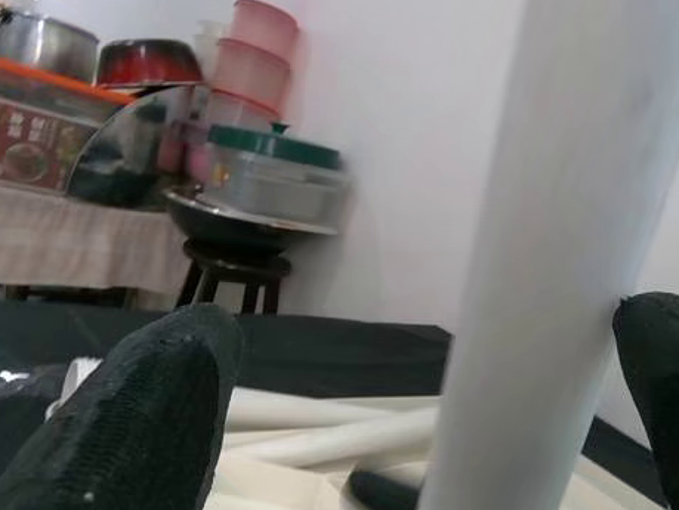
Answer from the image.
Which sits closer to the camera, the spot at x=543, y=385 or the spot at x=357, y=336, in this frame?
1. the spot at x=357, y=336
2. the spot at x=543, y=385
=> 2
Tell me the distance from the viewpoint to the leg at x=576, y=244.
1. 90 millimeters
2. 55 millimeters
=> 1
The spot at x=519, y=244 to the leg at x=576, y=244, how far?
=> 9 millimeters
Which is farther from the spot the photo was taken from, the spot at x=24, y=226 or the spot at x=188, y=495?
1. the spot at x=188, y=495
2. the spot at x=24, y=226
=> 2
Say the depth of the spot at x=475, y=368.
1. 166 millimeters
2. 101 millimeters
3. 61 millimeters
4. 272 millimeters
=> 2
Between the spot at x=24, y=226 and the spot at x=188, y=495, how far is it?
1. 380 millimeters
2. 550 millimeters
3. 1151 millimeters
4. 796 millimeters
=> 3
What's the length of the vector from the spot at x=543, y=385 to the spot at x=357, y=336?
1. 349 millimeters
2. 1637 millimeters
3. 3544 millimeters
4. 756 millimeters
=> 4
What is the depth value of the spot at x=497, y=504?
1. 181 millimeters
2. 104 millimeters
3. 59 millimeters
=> 2
